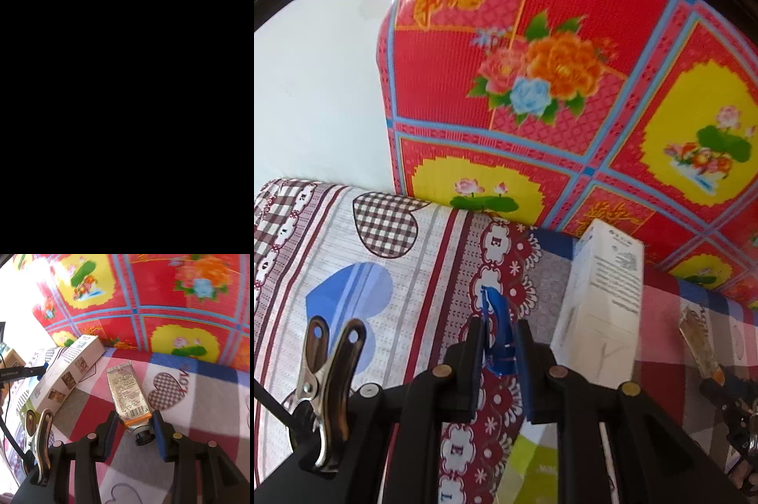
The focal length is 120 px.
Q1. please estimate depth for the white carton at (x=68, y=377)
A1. Approximately 16.7 cm

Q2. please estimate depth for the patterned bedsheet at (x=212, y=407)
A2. Approximately 10.9 cm

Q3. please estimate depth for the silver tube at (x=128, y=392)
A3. Approximately 13.3 cm

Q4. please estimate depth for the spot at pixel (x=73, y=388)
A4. Approximately 18.5 cm

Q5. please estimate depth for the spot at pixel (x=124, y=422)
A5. Approximately 11.2 cm

